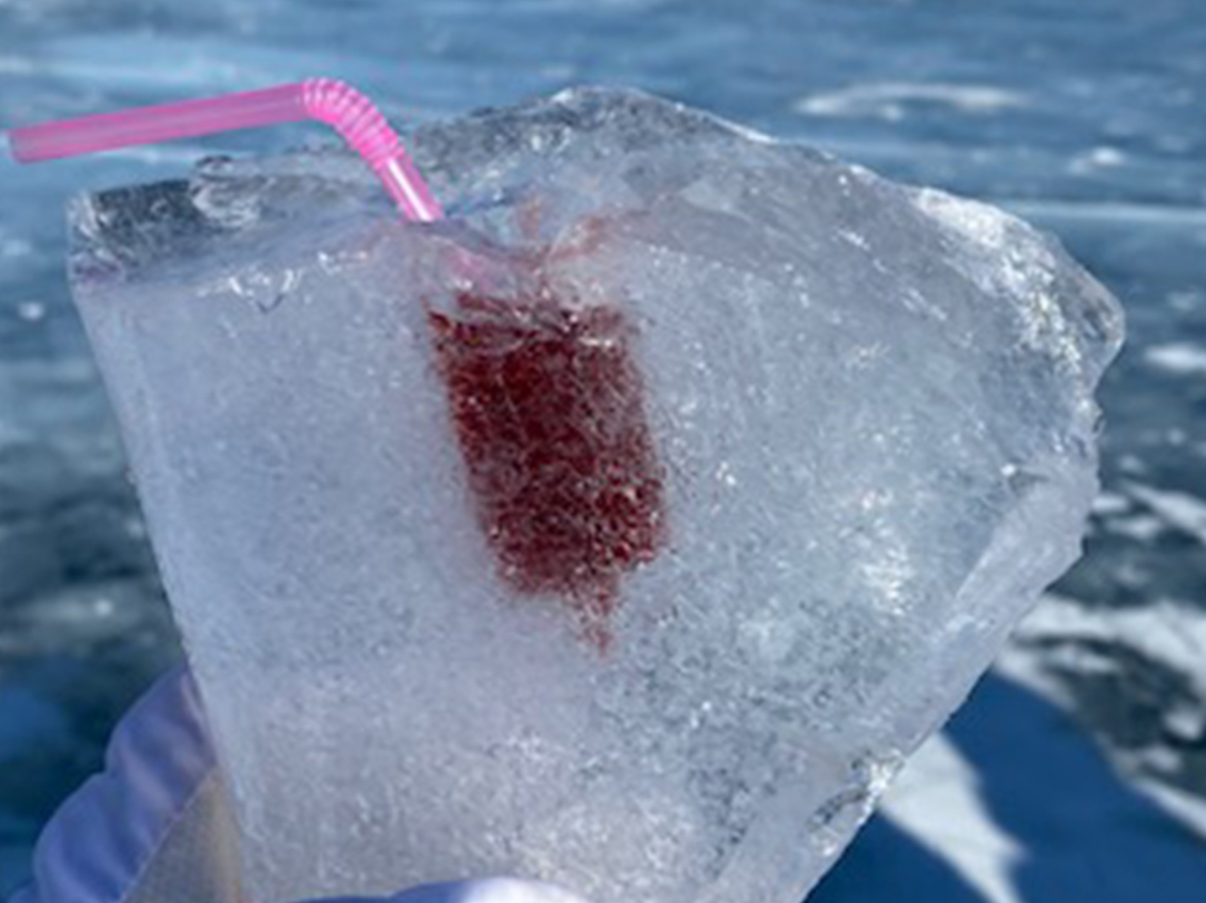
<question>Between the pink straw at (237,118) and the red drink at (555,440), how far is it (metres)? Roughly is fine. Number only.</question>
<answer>0.09</answer>
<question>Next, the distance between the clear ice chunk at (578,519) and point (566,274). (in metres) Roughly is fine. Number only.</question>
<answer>0.04</answer>
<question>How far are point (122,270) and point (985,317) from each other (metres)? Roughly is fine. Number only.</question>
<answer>0.16</answer>
